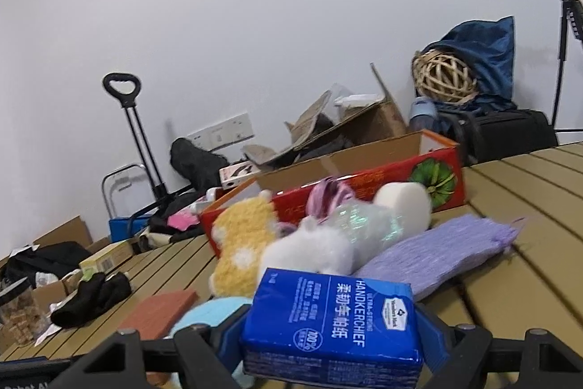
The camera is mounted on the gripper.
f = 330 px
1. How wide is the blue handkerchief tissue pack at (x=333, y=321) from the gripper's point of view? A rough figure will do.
Approximately 6 cm.
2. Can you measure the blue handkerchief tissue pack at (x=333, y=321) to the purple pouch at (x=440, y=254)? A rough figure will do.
Approximately 13 cm.
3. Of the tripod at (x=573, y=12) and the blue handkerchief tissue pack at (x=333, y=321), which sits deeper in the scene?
The tripod.
